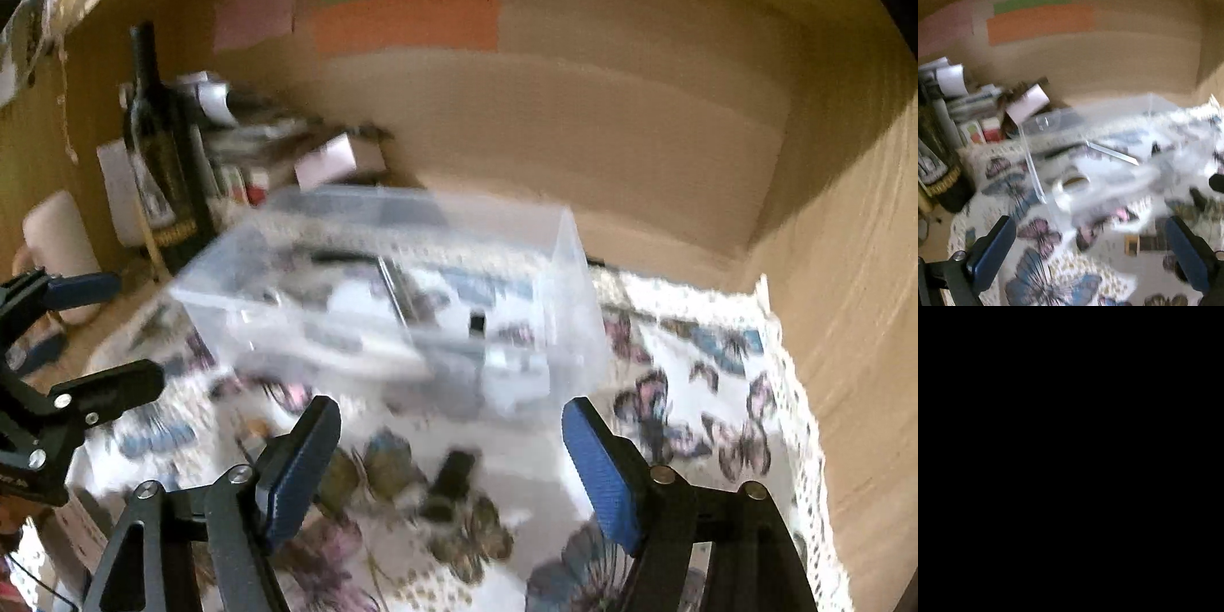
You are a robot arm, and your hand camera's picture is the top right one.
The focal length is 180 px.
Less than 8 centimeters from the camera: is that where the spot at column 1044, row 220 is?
No
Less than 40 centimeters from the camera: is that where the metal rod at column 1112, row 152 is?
Yes
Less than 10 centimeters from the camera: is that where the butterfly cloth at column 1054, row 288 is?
No
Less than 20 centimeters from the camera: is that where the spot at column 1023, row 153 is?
No
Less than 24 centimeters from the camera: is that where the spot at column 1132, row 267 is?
Yes
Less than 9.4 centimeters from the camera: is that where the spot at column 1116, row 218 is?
No
